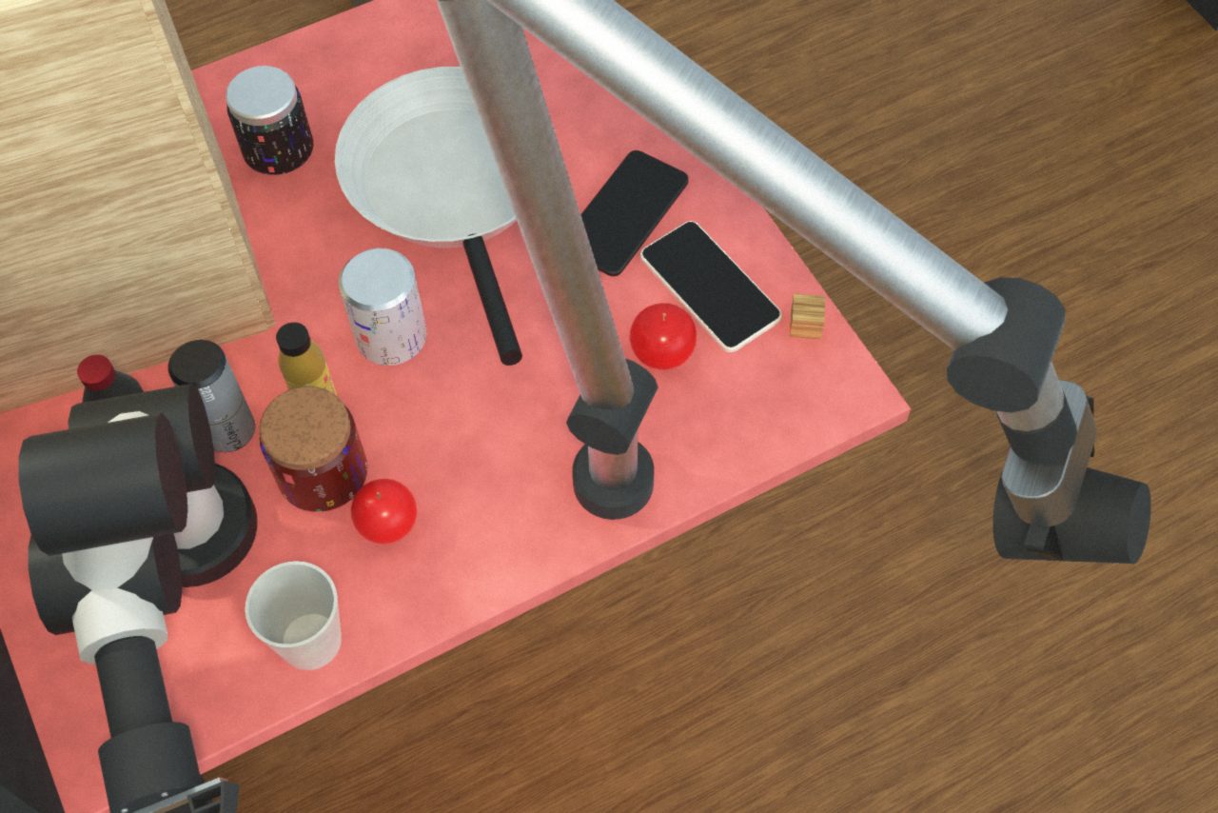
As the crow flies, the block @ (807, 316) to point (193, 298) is 0.61 metres.
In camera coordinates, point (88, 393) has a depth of 1.32 metres.
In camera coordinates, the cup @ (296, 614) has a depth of 1.36 metres.
